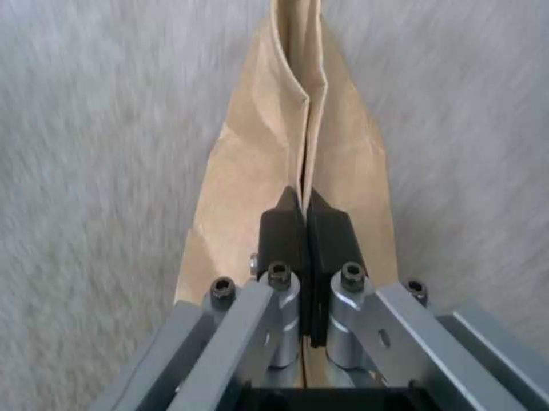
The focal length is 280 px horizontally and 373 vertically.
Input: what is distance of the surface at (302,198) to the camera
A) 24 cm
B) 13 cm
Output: B) 13 cm
